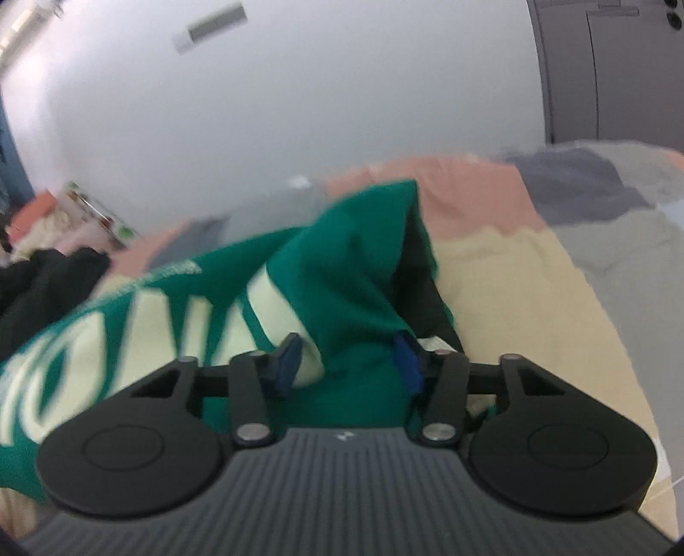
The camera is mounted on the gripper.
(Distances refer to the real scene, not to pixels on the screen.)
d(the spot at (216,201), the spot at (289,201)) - 114.1 cm
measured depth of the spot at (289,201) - 41.3 cm
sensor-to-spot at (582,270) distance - 20.6 cm
